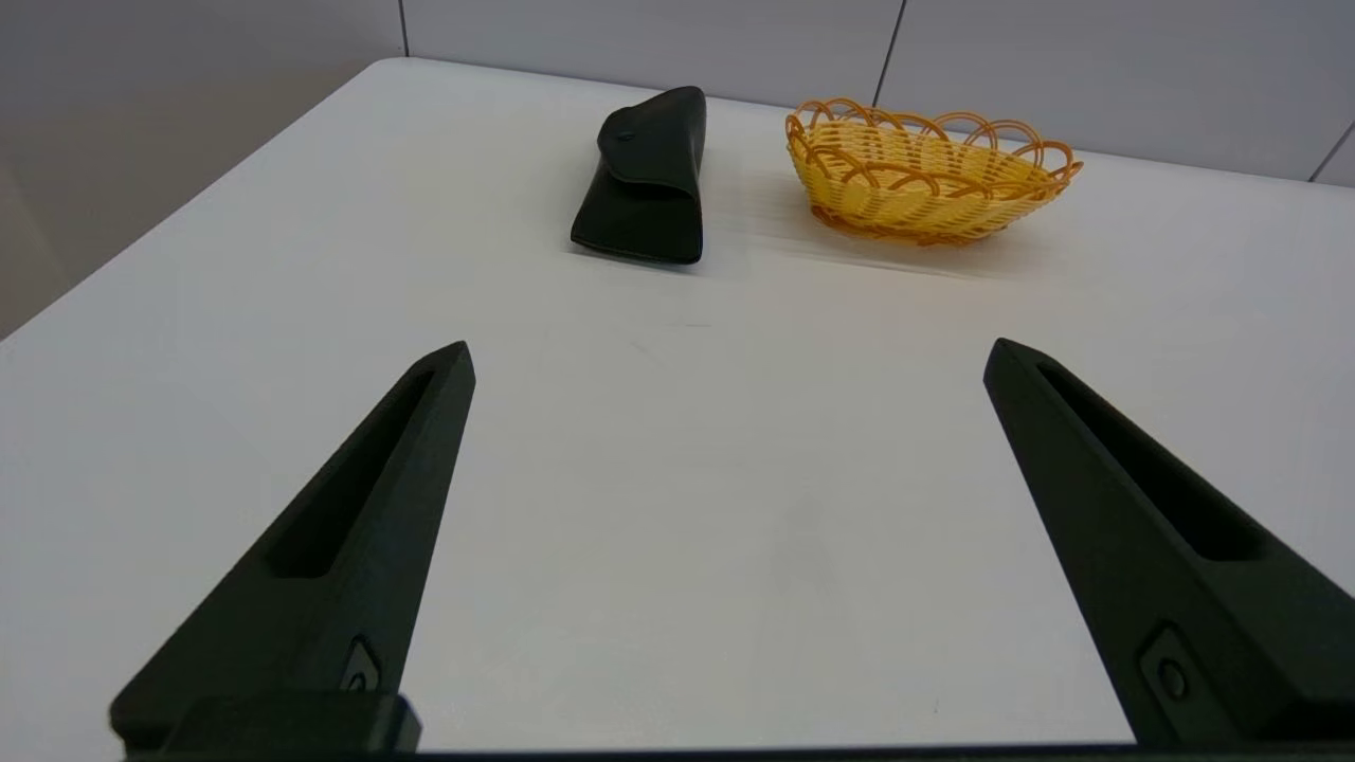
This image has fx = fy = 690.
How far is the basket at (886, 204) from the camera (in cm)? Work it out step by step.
True size: about 16.0 cm
Edge pixels: (793, 161), (1061, 191)
Size in pixels = sqrt((1061 - 793)^2 + (191 - 161)^2) = 270 px
Distance from the camera = focal length * true size / size in pixels = 690 * 16.0 / 270 = 40.9 cm
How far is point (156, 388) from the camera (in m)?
0.262
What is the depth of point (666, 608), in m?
0.216
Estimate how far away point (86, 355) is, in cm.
27.2
